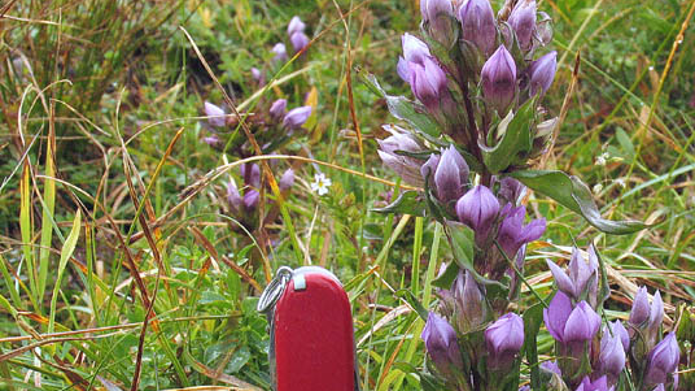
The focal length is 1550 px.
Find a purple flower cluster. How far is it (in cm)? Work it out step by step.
Position in the image: (259, 131)
Edges: (239, 217), (293, 17)
Size in the image = sqrt((293 - 239)^2 + (217 - 17)^2) = 207 px
Actual size: about 8.1 cm
Distance = focal length * actual size / size in the image = 1550 * 8.1 / 207 = 60.7 cm
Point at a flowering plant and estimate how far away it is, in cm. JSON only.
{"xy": [501, 337], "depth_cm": 39.7}
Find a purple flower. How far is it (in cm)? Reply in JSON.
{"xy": [479, 20], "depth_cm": 38.8}
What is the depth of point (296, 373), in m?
0.418
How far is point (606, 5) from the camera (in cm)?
81.6
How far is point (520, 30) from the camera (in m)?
0.397
